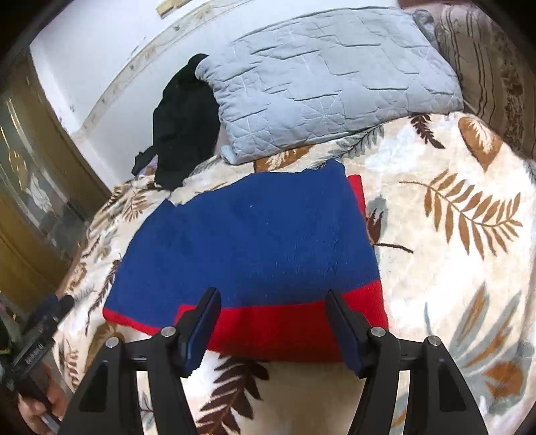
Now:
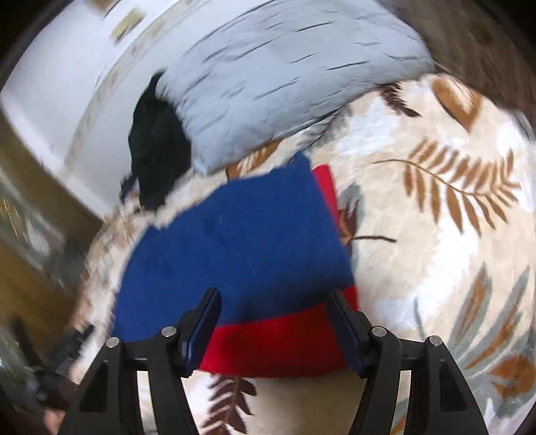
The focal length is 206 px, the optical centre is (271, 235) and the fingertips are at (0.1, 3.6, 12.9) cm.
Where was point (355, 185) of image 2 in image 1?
[382, 198]
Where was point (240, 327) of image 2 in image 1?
[251, 310]
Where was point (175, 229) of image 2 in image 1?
[194, 207]
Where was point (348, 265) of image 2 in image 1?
[376, 265]
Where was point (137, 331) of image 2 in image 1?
[139, 302]
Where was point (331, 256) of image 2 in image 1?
[361, 255]
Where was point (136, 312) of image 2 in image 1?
[140, 283]
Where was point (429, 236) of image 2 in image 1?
[441, 252]
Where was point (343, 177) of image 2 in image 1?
[371, 189]
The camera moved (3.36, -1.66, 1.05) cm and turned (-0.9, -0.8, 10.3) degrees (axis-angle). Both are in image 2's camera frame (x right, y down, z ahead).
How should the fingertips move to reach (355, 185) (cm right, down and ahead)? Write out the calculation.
In image 1: (382, 198)
Lens distortion: too large to triangulate
Depth ≈ 21.0 cm
Right of the camera ≈ 9.3 cm
Down from the camera ≈ -5.6 cm
Offset = (right, down, depth) - fingertips = (9.3, -5.6, 21.0) - (0.1, 3.6, 12.9) = (9.2, -9.2, 8.1) cm
If I closed now, would that point be between the fingertips? no
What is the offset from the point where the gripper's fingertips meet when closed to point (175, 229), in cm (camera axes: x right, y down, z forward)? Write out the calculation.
In image 1: (194, 207)
Lens distortion: too large to triangulate
Depth ≈ 31.6 cm
Right of the camera ≈ -16.0 cm
Down from the camera ≈ -1.0 cm
Offset = (right, down, depth) - fingertips = (-16.0, -1.0, 31.6) - (0.1, 3.6, 12.9) = (-16.1, -4.6, 18.7) cm
If I closed now, would that point be between the fingertips? no
